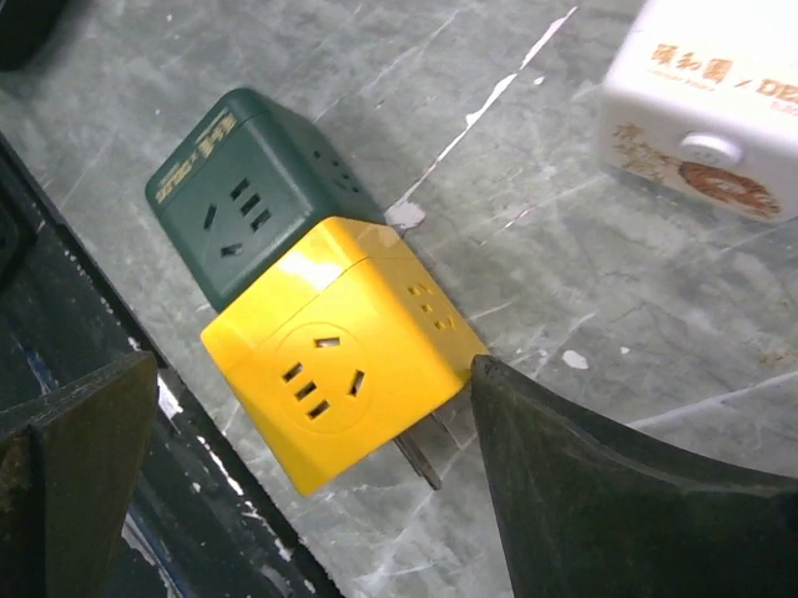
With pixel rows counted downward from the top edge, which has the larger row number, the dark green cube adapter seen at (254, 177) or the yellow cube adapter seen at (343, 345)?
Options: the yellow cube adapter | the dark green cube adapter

the yellow cube adapter

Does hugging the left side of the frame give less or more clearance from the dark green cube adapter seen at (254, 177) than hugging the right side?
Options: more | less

less

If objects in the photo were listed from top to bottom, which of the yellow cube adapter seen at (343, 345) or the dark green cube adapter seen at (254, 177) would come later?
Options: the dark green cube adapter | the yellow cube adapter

the yellow cube adapter

